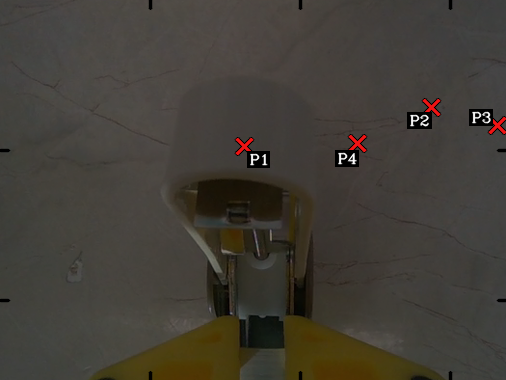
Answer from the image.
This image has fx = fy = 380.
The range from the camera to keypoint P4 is 4.4 in.
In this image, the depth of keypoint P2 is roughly 4.3 in.
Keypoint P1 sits 2.3 in from the camera.
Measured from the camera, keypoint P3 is 4.3 in away.
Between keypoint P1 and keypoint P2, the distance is 3.0 in.
